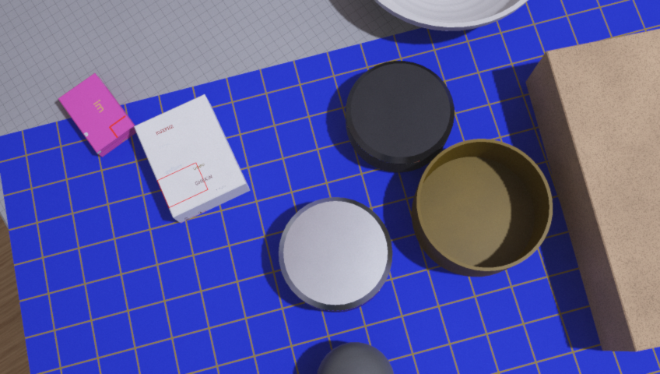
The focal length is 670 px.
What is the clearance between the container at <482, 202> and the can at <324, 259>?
23 millimeters
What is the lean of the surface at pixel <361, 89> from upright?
89 deg
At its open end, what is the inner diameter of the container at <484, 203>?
94 millimeters
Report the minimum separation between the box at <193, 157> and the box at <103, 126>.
6 millimeters
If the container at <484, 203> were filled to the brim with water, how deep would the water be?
41 millimeters
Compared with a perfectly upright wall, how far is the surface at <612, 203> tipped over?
90 deg
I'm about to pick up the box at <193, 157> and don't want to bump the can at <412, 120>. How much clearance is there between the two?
90 millimeters
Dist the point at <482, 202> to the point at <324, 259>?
137 millimeters
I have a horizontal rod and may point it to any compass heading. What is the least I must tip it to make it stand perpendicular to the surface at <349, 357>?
49 deg
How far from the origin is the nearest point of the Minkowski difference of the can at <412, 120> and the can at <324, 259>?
37 millimeters
